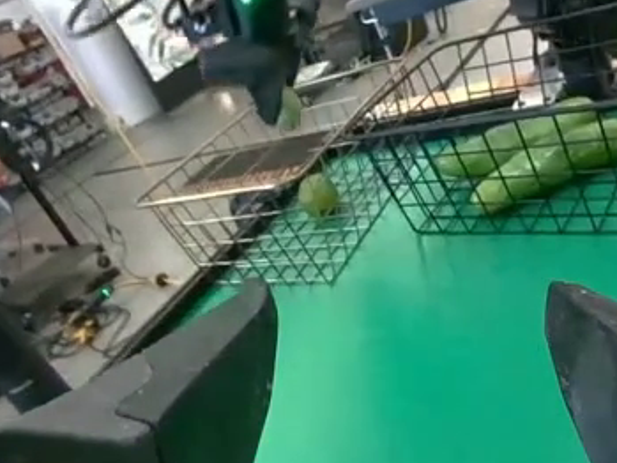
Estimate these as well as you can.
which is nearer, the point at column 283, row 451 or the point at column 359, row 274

The point at column 283, row 451

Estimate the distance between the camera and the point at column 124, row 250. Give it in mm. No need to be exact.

3784 millimeters

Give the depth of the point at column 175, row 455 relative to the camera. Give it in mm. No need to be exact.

65 millimeters

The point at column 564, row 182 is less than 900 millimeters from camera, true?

Yes

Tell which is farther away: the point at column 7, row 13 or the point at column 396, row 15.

The point at column 7, row 13

